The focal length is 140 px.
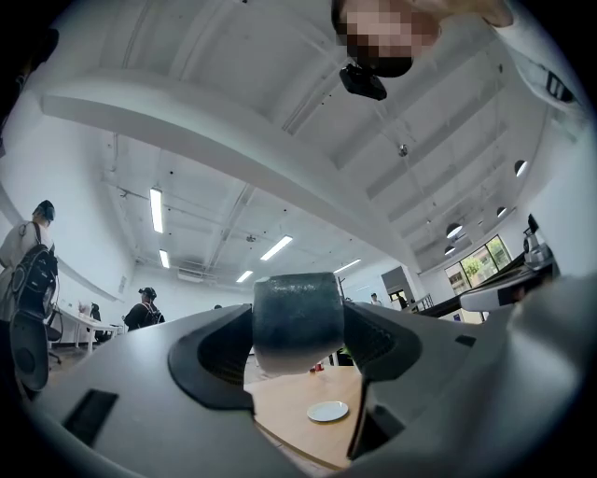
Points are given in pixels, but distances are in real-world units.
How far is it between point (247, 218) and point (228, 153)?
8.757 ft

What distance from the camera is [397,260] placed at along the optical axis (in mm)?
3285

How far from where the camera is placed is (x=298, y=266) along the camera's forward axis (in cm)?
608.9

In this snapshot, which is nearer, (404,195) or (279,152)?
(279,152)

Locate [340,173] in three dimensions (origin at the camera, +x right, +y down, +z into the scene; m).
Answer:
(0.844, -1.233, 2.529)

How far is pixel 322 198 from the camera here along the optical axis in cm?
131.3

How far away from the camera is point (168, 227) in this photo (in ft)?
9.628

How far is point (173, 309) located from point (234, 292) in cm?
247.0

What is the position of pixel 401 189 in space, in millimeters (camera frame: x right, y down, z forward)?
(2804, -1264, 3193)

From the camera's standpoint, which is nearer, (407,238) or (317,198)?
(317,198)

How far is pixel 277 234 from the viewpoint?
4.113 m

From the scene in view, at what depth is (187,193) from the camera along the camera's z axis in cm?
233.3

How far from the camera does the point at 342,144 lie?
221.9 cm

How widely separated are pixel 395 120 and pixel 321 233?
3.386 m

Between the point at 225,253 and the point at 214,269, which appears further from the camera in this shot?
the point at 214,269

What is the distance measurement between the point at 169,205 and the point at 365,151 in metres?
4.229

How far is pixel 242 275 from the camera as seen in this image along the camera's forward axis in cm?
455.5
